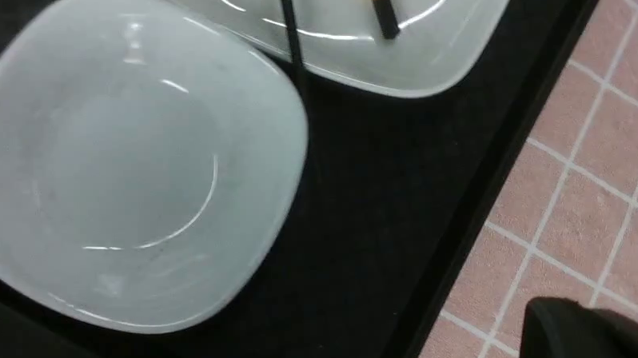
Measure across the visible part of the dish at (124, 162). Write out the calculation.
Real size ≈ 12.8 cm
Edges: (48, 306), (202, 21)
Size in the image = √((202 − 48)² + (306 − 21)²) = 324 px
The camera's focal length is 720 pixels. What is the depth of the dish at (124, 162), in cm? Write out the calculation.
Distance from the camera = focal length × real size ÷ size in the image = 720 × 12.8 ÷ 324 = 28.4 cm
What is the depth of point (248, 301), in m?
0.31
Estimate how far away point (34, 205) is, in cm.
29.2
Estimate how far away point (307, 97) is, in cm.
33.0
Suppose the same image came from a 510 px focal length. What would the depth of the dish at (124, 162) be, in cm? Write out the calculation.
Distance from the camera = focal length × real size ÷ size in the image = 510 × 12.8 ÷ 324 = 20.1 cm
